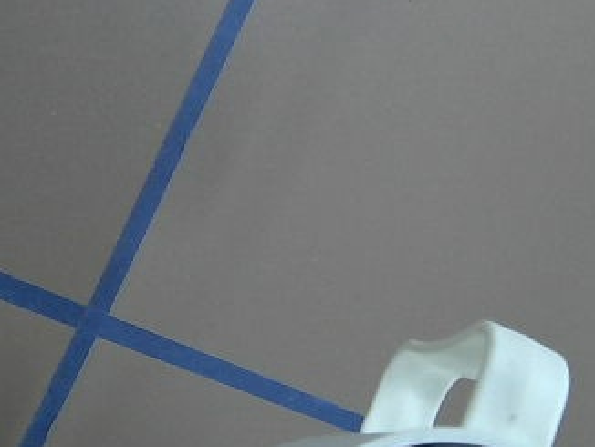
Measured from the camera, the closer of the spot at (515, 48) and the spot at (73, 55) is the spot at (73, 55).
